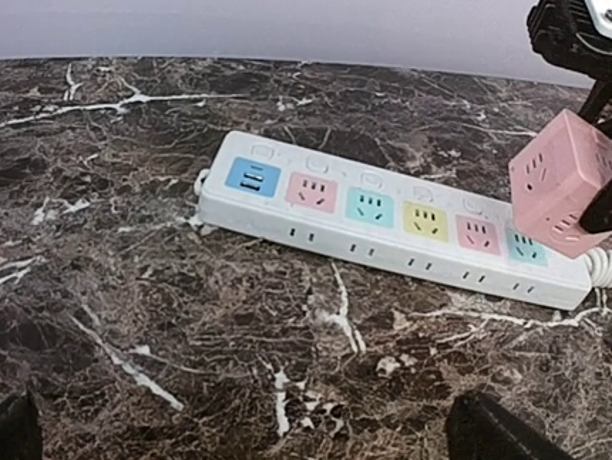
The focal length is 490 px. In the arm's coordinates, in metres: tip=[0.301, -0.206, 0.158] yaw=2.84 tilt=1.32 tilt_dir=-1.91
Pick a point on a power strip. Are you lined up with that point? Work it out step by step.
Power strip: at (394, 218)
Where the gripper would land if lowered vertically: below the picture
Gap right in the picture: about 0.120 m
Gap up in the picture: about 0.193 m
Picture right, in the arm's axes = (cos(yaw), sin(yaw)) = (cos(2.84), sin(2.84)) = (-0.955, 0.297)
Picture up, in the arm's axes = (-sin(yaw), cos(yaw)) = (-0.297, -0.955)
Move = gap right * picture right + gap up * picture up = 0.120 * (-0.955, 0.297) + 0.193 * (-0.297, -0.955) = (-0.172, -0.149) m
Goal = tip + move = (0.301, -0.206) + (-0.172, -0.149) = (0.129, -0.355) m
Distance to move = sqrt((-0.172)^2 + (-0.149)^2) = 0.228 m
Lined up (within 0.02 m)? 0.228 >= 0.02, so no
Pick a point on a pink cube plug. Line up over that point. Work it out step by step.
Pink cube plug: at (562, 183)
Where the gripper would land if lowered vertically: below the picture
Gap right in the picture: about 0.181 m
Gap up in the picture: about 0.137 m
Picture right, in the arm's axes = (cos(yaw), sin(yaw)) = (cos(2.84), sin(2.84)) = (-0.955, 0.297)
Picture up, in the arm's axes = (-sin(yaw), cos(yaw)) = (-0.297, -0.955)
Move = gap right * picture right + gap up * picture up = 0.181 * (-0.955, 0.297) + 0.137 * (-0.297, -0.955) = (-0.214, -0.077) m
Goal = tip + move = (0.301, -0.206) + (-0.214, -0.077) = (0.087, -0.283) m
Distance to move = sqrt((-0.214)^2 + (-0.077)^2) = 0.227 m
Lined up before moving (within 0.02 m)? 0.227 >= 0.02, so no
